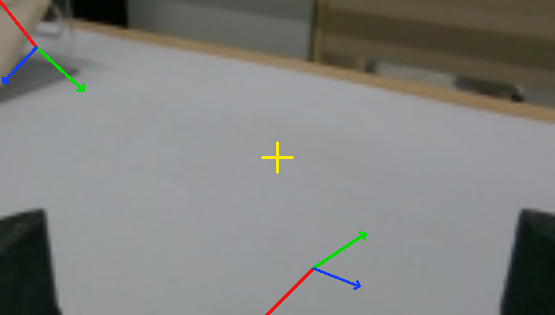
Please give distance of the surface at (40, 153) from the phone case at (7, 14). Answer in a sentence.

A straight line from the surface at (40, 153) to the phone case at (7, 14) would be 14.8 cm long.

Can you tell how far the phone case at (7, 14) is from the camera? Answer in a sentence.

The camera's distance to the phone case at (7, 14) comes out to 37.9 cm.

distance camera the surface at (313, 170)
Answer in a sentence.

The camera sees the surface at (313, 170) at a depth of 30.6 cm.

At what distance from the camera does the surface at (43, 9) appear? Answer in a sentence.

The photo places the surface at (43, 9) at a depth of 39.3 cm.

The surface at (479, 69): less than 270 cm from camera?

yes

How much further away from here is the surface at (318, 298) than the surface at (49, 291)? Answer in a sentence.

The camera's distance to the surface at (318, 298) is greater than its distance to the surface at (49, 291) by 12.4 cm.

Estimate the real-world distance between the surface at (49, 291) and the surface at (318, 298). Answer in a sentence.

Measured point to point, the surface at (49, 291) and the surface at (318, 298) are 14.3 cm apart.

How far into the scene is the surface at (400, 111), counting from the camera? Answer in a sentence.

The distance from the camera to the surface at (400, 111) is 39.6 cm.

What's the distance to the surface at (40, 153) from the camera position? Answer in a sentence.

The camera's distance to the surface at (40, 153) comes out to 30.6 cm.

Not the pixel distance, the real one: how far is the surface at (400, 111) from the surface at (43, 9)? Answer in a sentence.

The Euclidean distance from the surface at (400, 111) to the surface at (43, 9) measures 30.5 cm.

